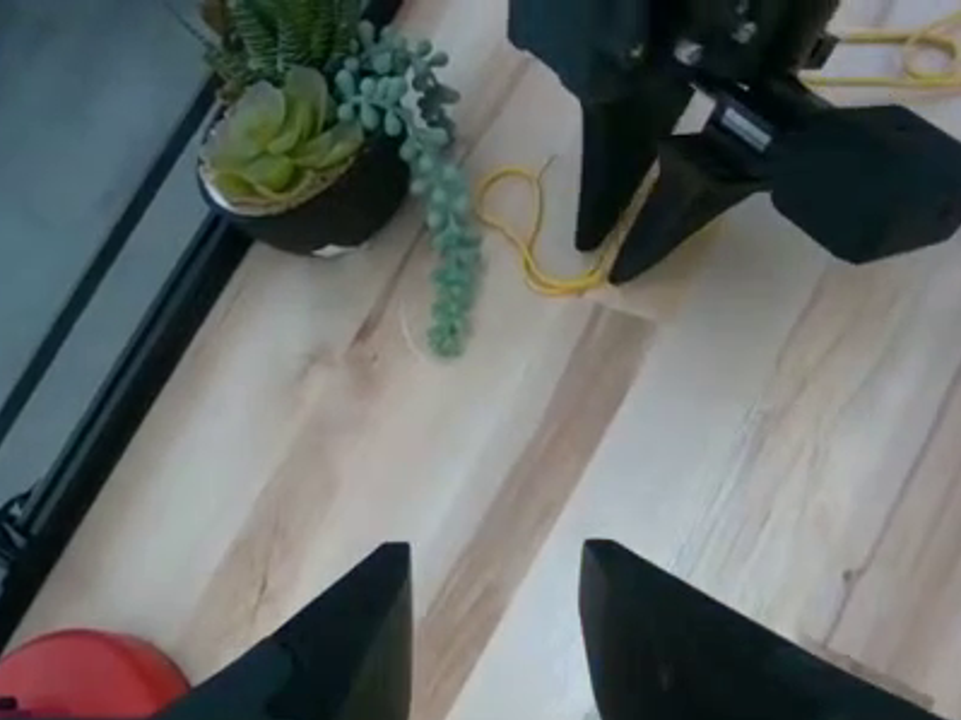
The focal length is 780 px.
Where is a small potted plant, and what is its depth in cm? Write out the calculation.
Position in the image: (326, 143)
Edge pixels: (201, 178), (463, 178)
Apparent size = 463 − 201 = 262 px
True size ≈ 11.3 cm
Distance from the camera = focal length × true size / apparent size = 780 × 11.3 / 262 = 33.6 cm
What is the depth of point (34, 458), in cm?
173.6
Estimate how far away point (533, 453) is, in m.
0.31
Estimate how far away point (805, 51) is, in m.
0.24
